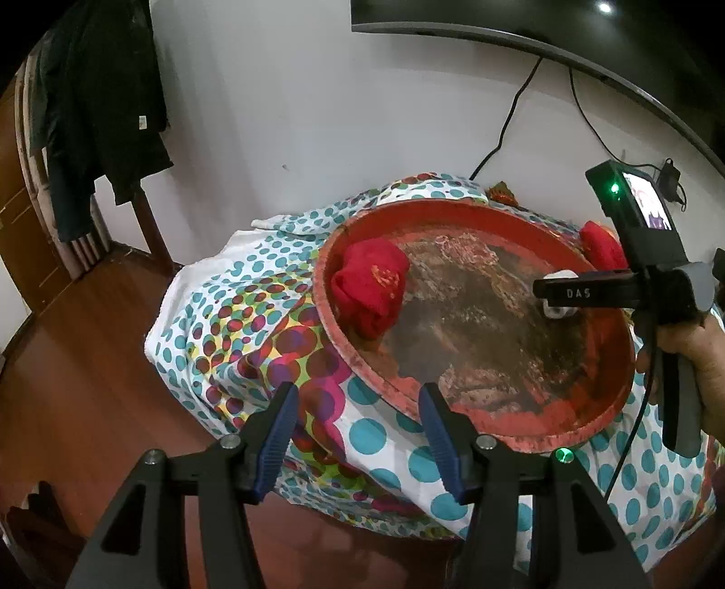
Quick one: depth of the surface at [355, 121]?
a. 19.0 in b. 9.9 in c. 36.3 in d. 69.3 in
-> a
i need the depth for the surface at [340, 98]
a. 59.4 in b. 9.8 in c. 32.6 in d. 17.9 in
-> d
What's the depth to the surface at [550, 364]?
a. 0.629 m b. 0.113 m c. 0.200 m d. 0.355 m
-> c
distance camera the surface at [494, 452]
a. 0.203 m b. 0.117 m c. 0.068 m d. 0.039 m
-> c
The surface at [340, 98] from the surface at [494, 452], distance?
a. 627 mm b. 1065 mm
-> a
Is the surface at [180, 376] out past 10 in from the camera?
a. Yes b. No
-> a
